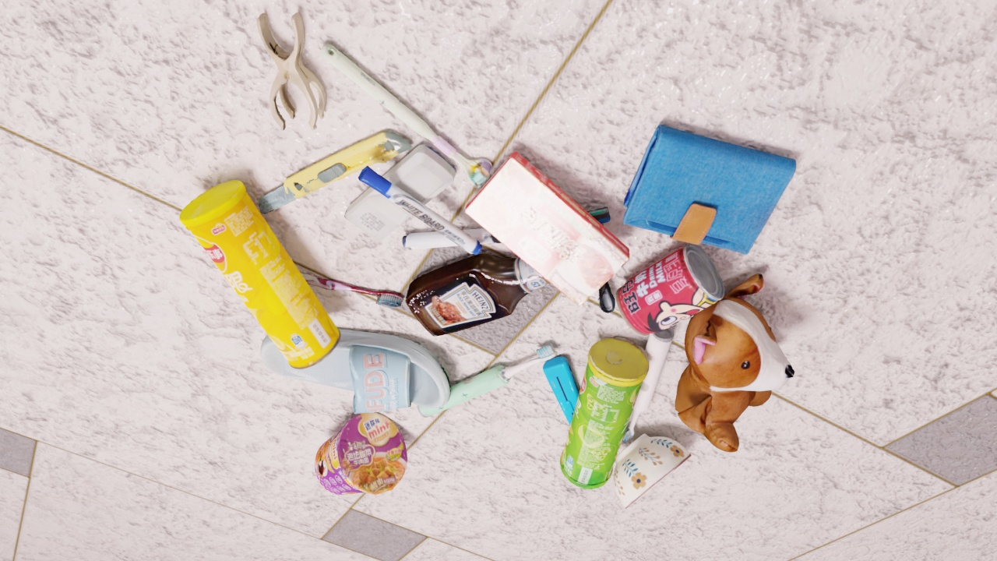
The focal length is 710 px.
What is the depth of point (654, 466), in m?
0.924
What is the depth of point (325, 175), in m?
0.709
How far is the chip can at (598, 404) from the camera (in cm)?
88.8
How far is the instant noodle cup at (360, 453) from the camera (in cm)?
101.0
